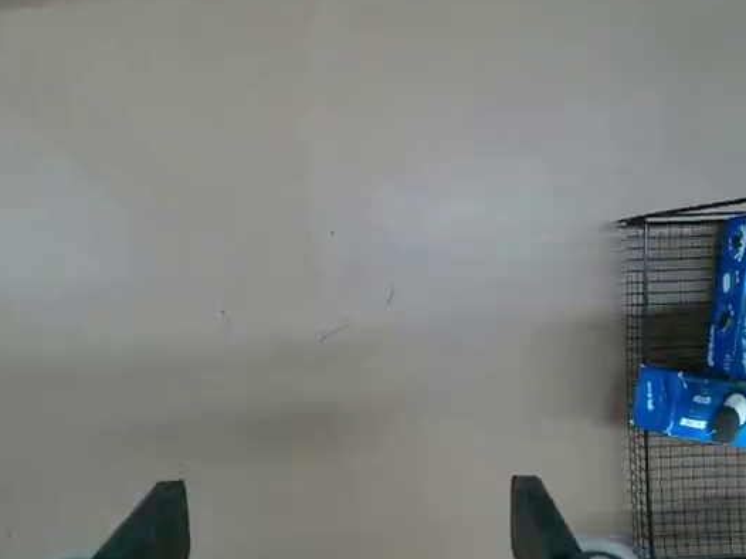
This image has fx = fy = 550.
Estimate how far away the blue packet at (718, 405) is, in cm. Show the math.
Actual size ≈ 6.1 cm
Edges: (713, 442), (723, 380)
Size in the image = √((723 − 713)² + (442 − 380)²) = 63 px
Depth = focal length × actual size / size in the image = 550 × 6.1 / 63 = 53.3 cm
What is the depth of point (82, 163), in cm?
62.5
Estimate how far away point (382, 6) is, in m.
0.617
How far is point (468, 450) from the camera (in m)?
0.631
